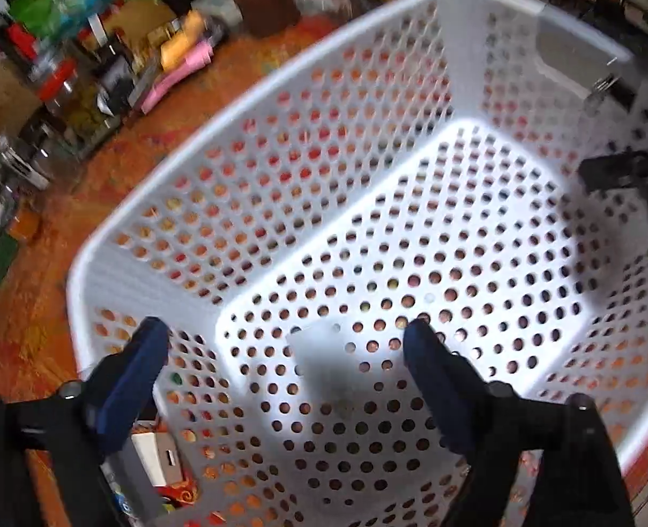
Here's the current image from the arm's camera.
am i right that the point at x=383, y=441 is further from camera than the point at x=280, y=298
no
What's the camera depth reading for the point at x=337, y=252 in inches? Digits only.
9.4
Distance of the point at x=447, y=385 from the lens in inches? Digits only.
3.3
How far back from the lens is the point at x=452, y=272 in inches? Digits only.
8.2
